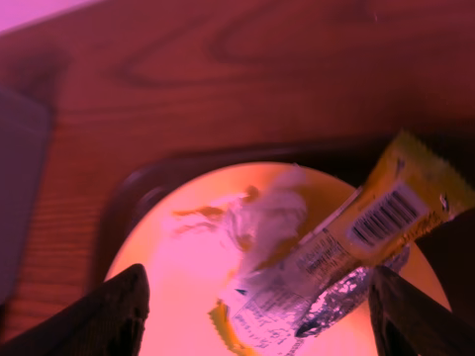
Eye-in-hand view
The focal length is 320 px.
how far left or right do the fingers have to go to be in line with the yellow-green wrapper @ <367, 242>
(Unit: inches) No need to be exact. right 2 in
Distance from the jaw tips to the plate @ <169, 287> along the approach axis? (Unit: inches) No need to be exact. 3 in
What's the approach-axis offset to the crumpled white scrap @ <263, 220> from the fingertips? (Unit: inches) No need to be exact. 3 in
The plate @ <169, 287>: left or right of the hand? left
